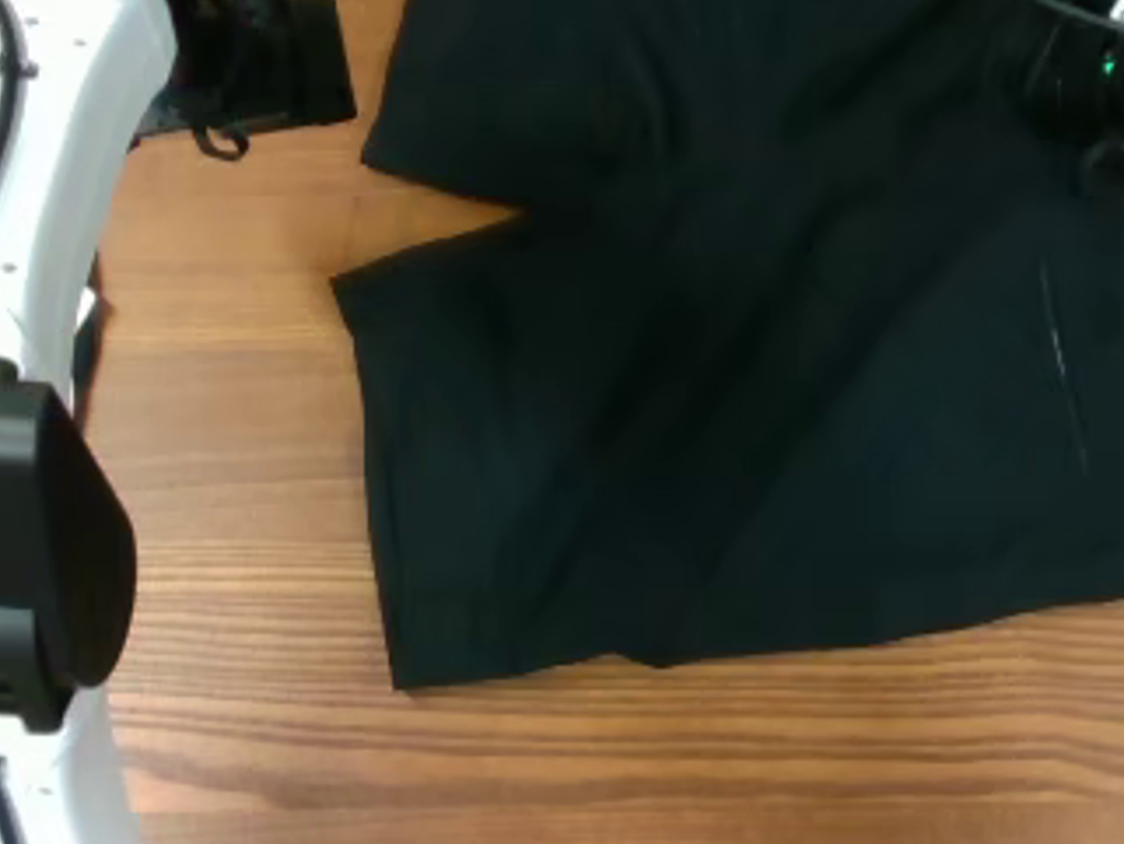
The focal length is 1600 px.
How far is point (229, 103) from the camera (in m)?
0.755
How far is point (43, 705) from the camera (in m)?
0.529
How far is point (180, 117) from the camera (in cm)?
75.8
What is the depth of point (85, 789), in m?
0.601
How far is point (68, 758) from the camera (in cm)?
56.9
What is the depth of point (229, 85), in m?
0.736
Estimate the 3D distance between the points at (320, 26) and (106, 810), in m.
0.391
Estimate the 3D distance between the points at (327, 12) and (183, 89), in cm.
10.9
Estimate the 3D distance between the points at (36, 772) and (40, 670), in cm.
6.3
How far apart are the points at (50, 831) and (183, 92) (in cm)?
32.7
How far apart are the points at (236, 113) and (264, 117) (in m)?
0.013
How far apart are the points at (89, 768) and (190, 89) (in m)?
0.303
